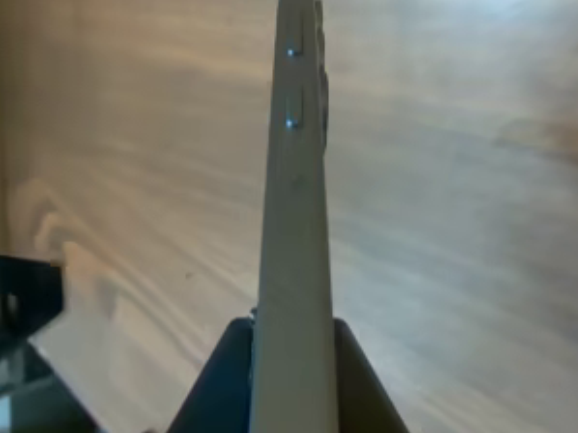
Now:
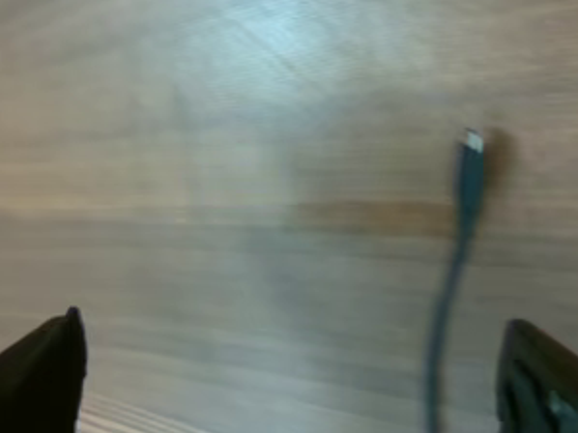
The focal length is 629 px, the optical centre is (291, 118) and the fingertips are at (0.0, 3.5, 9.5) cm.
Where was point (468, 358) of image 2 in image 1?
out of view
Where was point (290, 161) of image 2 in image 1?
[526, 70]
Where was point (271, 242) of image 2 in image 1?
[480, 154]
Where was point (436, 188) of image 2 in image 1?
out of view
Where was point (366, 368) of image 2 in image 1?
[566, 311]
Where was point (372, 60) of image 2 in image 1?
out of view
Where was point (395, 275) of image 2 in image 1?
out of view
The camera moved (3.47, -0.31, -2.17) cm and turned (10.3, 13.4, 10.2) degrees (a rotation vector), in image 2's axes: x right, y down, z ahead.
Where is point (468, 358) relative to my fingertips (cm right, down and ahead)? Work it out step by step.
In image 1: out of view, so can't triangulate
Depth ≈ 26.3 cm
Right of the camera = (x - centre x) × depth / focal length = (468 - 291) × 26.3 / 629 = 7.4 cm
Down from the camera = (y - centre y) × depth / focal length = (358 - 118) × 26.3 / 629 = 10.0 cm
Offset = (right, down, depth) - fingertips = (7.4, 10.0, 26.3) - (0.0, 3.5, 9.5) = (7.4, 6.5, 16.8) cm
Between the fingers? no
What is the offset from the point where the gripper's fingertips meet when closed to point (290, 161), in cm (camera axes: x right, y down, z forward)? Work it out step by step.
In image 1: (526, 70)
Lens distortion: small
Corrected for the turn = (526, 70) rotated by (-10.3, -13.4, -10.2) degrees = (368, 157)
Disparity in x = 368 - 290 = 78 px
Pixels from centre = 368 - 291 = 77 px
Depth = (focal length × move right - pixels from centre × move ahead) / disparity = (629 × 3.47 - 77 × (-2.17)) / 78 = (2182.63 - (-167.09)) / 78 = 2349.72 / 78 = 30.1 cm
Right of the camera = (x - centre x) × depth / focal length = (290 - 291) × 30.1 / 629 = 0.0 cm
Down from the camera = (y - centre y) × depth / focal length = (161 - 118) × 30.1 / 629 = 2.1 cm
Offset = (right, down, depth) - fingertips = (0.0, 2.1, 30.1) - (0.0, 3.5, 9.5) = (0.0, -1.4, 20.6) cm
Between the fingers? no
